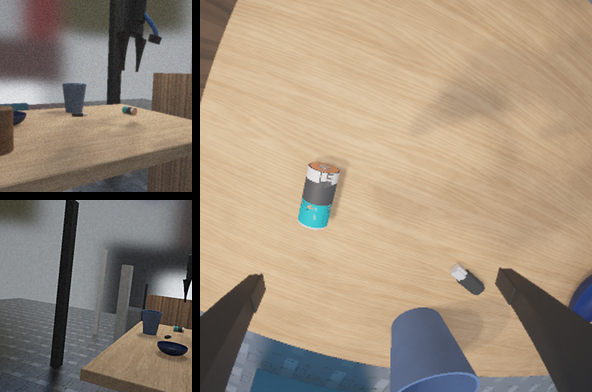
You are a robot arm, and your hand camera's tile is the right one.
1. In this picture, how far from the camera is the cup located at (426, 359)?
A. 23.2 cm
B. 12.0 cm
A
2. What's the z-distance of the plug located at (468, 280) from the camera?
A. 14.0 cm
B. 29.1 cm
B
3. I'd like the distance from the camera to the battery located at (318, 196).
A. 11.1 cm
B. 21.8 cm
B
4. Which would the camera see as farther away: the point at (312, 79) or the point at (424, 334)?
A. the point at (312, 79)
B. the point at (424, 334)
B
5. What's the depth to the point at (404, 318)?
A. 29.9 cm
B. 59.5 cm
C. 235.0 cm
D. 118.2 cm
A
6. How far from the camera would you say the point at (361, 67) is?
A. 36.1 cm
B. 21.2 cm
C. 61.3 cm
B
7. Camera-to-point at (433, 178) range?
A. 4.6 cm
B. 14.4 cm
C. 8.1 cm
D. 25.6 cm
D
